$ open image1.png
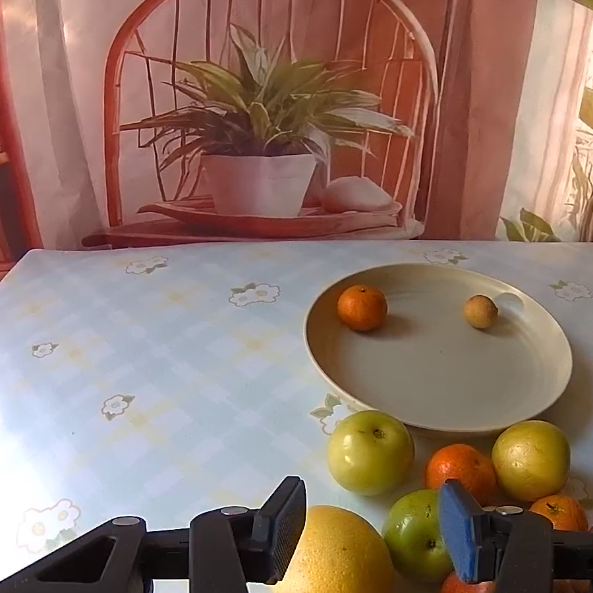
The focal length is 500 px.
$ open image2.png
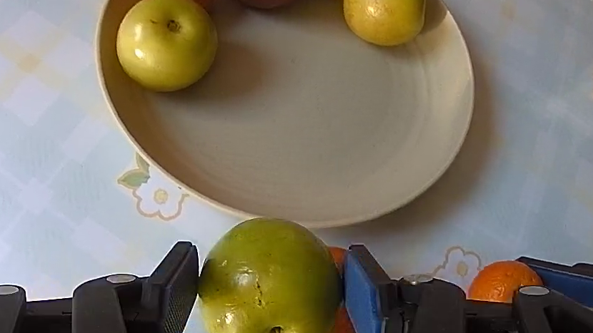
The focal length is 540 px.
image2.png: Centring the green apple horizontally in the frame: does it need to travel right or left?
right
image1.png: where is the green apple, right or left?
right
